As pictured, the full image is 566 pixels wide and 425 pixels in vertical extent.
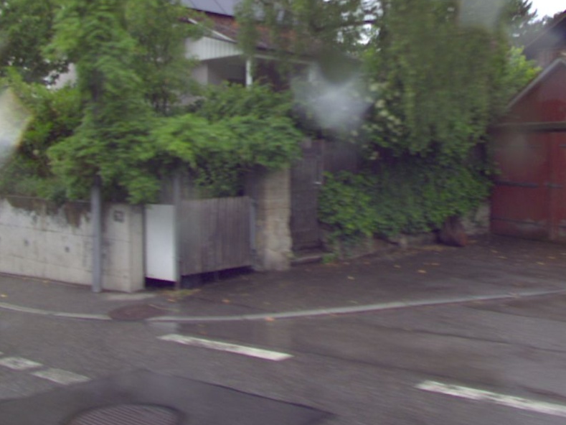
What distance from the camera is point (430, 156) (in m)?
13.9

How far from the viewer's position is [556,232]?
14739 mm

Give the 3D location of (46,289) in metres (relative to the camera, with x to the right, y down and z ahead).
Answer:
(-3.61, 1.14, 10.80)

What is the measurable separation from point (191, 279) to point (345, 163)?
378cm

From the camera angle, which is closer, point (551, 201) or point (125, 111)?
point (125, 111)

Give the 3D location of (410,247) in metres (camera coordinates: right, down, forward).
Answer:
(2.34, 0.62, 13.27)

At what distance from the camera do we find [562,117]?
582 inches

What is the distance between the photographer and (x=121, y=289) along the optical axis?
9.89m

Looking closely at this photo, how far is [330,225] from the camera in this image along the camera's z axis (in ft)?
38.2

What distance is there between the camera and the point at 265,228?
1051cm

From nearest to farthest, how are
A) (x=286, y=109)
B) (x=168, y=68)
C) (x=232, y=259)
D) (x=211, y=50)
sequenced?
(x=232, y=259) < (x=286, y=109) < (x=168, y=68) < (x=211, y=50)

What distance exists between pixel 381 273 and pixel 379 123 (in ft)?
10.3

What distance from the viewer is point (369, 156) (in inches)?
489

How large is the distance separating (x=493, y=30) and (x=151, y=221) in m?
5.71

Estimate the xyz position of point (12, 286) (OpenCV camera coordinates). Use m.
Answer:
(-4.27, 1.13, 11.17)

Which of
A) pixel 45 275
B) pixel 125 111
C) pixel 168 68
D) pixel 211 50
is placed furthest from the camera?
pixel 211 50

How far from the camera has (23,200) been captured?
11626 mm

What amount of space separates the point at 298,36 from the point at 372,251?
3.82m

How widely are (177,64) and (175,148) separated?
812 centimetres

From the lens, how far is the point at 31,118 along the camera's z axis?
12.1m

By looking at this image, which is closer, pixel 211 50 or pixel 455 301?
pixel 455 301

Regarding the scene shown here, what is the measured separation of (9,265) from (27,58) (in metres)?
5.51

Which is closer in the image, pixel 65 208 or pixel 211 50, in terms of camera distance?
pixel 65 208
